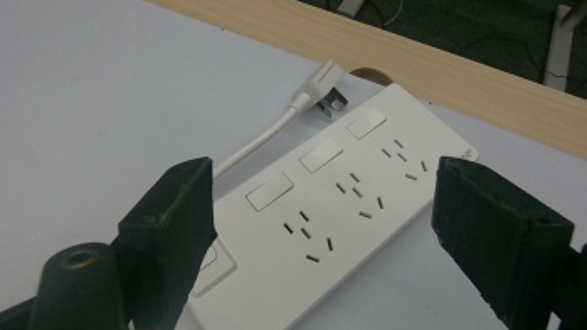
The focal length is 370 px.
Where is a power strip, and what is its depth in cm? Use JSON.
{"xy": [313, 214], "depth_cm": 22.7}
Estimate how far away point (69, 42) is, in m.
0.323
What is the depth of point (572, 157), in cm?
29.1
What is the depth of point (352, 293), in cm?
22.9
